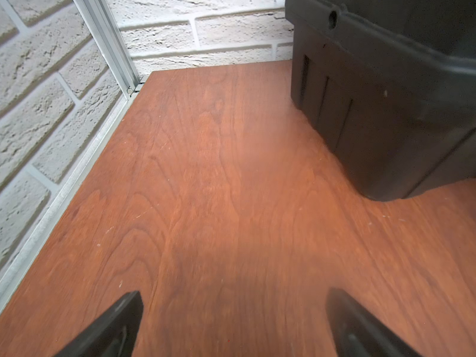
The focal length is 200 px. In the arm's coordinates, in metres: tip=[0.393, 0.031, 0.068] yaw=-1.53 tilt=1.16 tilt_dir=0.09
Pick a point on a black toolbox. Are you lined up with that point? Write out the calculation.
Black toolbox: at (409, 73)
Spot straight below the gripper: (246, 317)
Error right in the picture ≈ 0.097 m
Error up in the picture ≈ 0.084 m
Picture right, in the arm's axes = (cos(yaw), sin(yaw)) = (cos(-1.53), sin(-1.53)) = (0.041, -0.999)
Picture up, in the arm's axes = (-sin(yaw), cos(yaw)) = (0.999, 0.041)
Move = error right · picture right + error up · picture up = 0.097 · (0.041, -0.999) + 0.084 · (0.999, 0.041) = (0.088, -0.093) m
Target = tip + move = (0.393, 0.031) + (0.088, -0.093) = (0.481, -0.062) m
Length of the move = √(0.088² + (-0.093)²) = 0.128 m
Lined up (within 0.02 m)? 0.128 ≥ 0.02, so no
